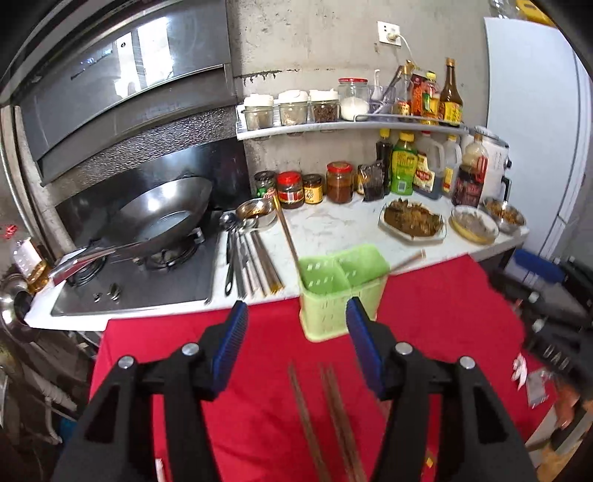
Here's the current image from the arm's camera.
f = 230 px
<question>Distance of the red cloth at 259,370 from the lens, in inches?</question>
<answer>I'd estimate 14.0 inches.</answer>
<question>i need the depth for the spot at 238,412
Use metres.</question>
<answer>Estimated at 0.295 metres.</answer>
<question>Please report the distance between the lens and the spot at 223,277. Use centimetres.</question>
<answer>54.2 centimetres or so.</answer>
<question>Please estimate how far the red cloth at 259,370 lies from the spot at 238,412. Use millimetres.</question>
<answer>Close to 87 millimetres.</answer>
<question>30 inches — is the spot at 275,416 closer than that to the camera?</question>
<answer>Yes</answer>
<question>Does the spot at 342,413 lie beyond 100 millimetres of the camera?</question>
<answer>Yes</answer>
